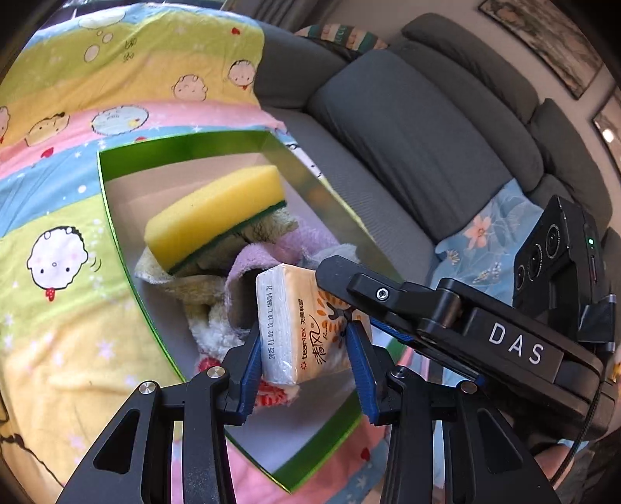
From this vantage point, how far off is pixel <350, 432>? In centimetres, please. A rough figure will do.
approx. 11 centimetres
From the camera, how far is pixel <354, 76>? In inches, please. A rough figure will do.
approx. 21 inches
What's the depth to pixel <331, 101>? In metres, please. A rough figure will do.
approx. 0.55 metres
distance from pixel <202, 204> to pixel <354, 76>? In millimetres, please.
approx. 675 millimetres
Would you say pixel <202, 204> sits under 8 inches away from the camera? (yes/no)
yes
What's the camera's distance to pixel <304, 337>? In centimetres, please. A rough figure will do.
approx. 10 centimetres
